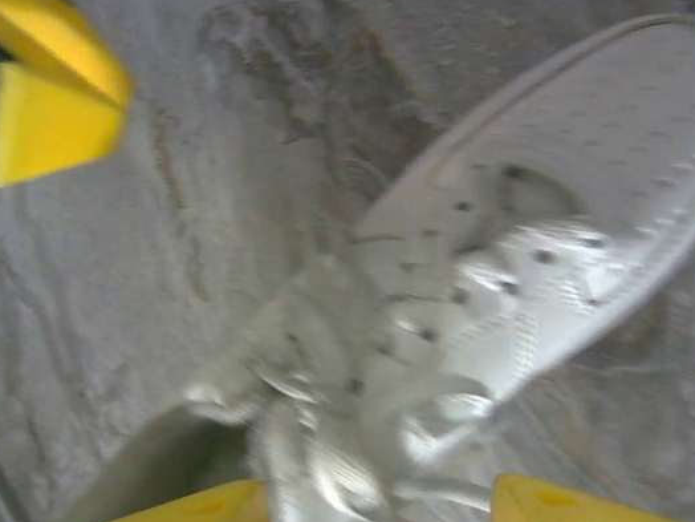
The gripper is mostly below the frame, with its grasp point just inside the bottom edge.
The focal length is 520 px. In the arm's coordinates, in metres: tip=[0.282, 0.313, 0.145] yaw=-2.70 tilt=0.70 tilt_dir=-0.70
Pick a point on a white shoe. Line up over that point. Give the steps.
White shoe: pixel (528, 231)
Spot straight below the gripper: (482, 445)
Error right in the image: about 0.027 m
Error up in the image: about 0.062 m
Image right, in the arm's axes = (cos(yaw), sin(yaw)) = (cos(-2.70), sin(-2.70)) = (-0.904, -0.427)
Image up, in the arm's axes = (-sin(yaw), cos(yaw)) = (0.427, -0.904)
Move = error right * image right + error up * image up = 0.027 * (-0.904, -0.427) + 0.062 * (0.427, -0.904) = (0.002, -0.068) m
New position = tip + move = (0.282, 0.313) + (0.002, -0.068) = (0.284, 0.245) m
Length of the move = sqrt(0.002^2 + (-0.068)^2) = 0.068 m
Lined up to begin with (within 0.02 m)? 0.068 >= 0.02, so no
